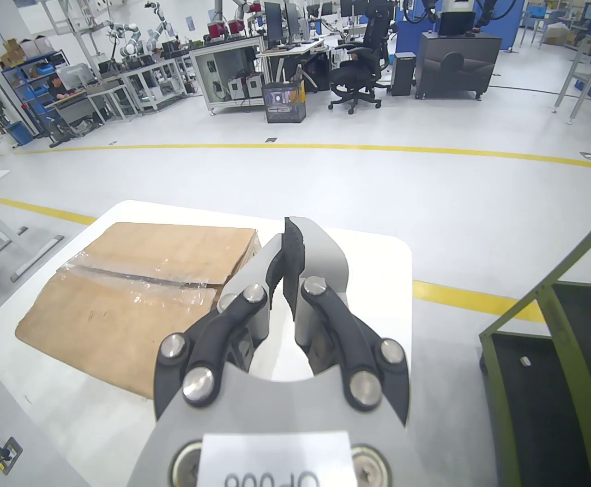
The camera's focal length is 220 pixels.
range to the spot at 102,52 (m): 4.0
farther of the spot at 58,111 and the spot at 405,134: spot at 58,111
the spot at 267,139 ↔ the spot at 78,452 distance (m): 2.6
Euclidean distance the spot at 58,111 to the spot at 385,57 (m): 5.4
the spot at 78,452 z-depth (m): 0.3
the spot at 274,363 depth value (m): 0.4
